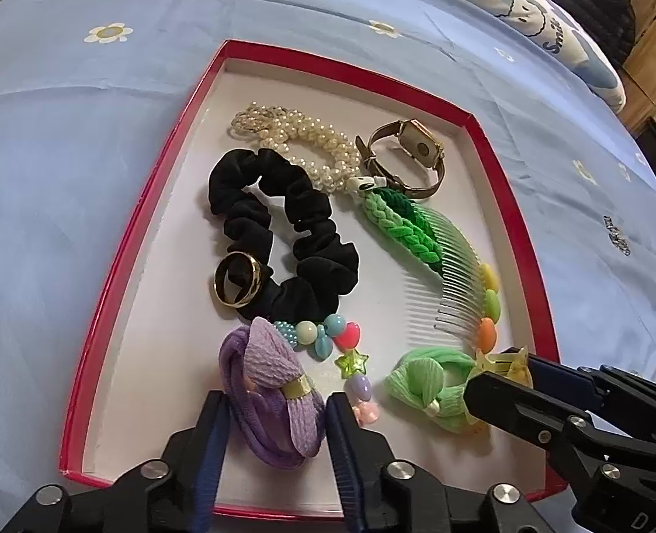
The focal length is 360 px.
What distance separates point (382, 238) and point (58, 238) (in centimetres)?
16.6

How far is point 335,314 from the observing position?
0.497 feet

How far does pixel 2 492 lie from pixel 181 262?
0.410 feet

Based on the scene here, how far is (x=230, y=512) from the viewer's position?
8.2 centimetres

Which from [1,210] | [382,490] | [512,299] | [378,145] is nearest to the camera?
[382,490]

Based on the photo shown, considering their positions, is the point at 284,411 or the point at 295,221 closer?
the point at 284,411

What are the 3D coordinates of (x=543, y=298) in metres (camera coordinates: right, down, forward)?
(0.126, 0.014, 0.182)

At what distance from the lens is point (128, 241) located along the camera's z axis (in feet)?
0.39

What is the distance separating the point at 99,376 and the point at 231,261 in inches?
2.71

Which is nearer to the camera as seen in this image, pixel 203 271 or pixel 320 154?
pixel 203 271

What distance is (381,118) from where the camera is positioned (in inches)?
10.43

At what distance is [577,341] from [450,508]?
0.23m

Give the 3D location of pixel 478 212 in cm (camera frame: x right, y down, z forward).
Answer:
(10.9, -4.1, 24.4)

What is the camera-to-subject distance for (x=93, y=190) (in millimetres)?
153

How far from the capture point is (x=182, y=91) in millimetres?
215

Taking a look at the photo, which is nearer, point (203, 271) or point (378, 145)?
point (203, 271)

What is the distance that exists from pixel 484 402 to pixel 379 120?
0.21 m

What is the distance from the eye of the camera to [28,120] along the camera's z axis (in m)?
0.16

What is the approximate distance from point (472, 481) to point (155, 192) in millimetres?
197

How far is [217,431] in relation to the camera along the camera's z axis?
91 mm

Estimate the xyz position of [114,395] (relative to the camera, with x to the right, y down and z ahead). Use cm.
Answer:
(-7.8, 4.6, 10.9)

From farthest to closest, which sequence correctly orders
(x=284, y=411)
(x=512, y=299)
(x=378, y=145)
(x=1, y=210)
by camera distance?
(x=378, y=145) > (x=512, y=299) > (x=1, y=210) > (x=284, y=411)

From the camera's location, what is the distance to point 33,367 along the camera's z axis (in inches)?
3.97
